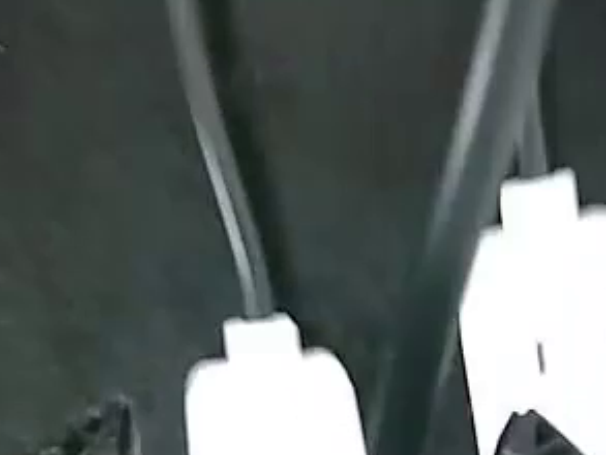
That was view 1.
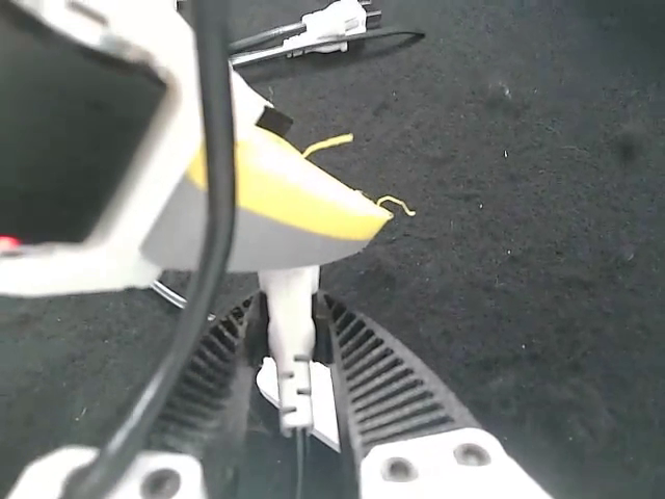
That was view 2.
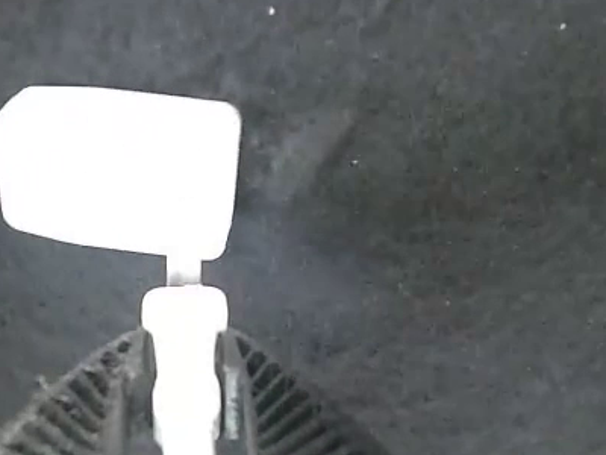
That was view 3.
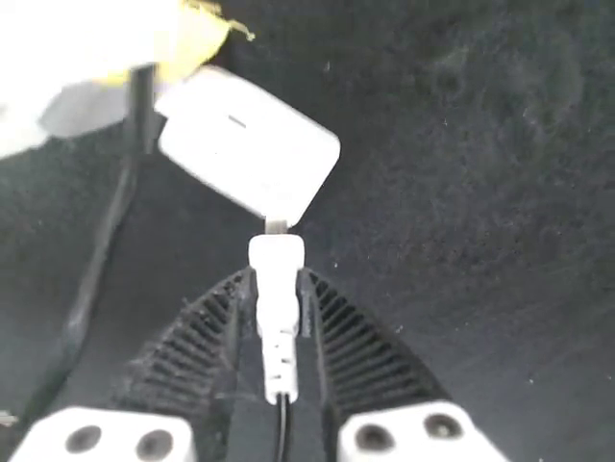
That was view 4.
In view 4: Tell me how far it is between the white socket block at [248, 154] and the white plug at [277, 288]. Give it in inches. 1.6
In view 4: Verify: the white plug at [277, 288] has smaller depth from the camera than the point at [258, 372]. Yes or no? Yes.
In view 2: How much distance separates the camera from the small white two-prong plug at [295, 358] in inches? 4.6
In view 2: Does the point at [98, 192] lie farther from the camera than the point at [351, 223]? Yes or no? No.
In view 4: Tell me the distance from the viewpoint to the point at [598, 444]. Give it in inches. 7.6
